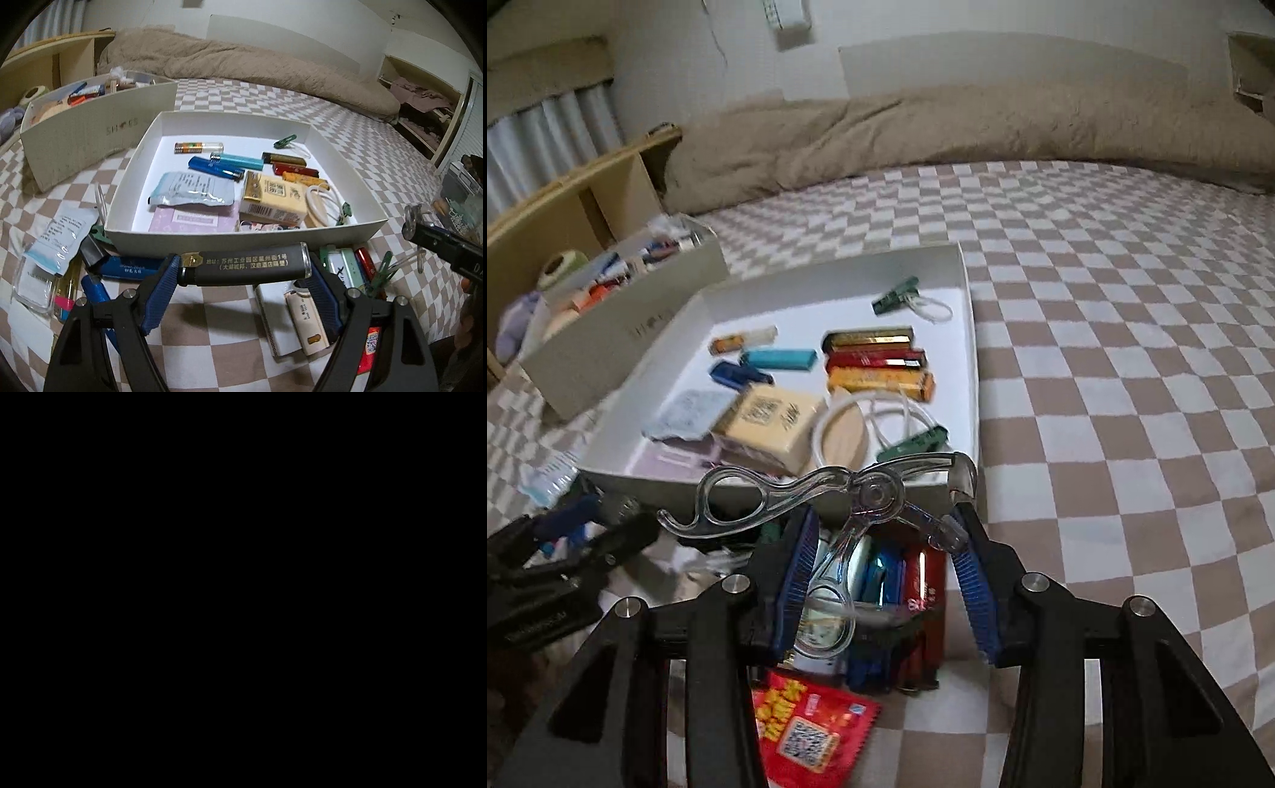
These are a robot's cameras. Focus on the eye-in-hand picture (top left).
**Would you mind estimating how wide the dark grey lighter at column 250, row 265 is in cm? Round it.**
2 cm.

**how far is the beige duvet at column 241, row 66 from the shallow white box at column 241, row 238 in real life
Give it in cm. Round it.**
92 cm.

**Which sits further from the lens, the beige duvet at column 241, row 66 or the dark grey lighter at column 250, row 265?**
The beige duvet.

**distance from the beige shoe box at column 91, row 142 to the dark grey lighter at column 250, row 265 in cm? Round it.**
30 cm.

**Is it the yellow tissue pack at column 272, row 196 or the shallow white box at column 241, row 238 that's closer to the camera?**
The shallow white box.

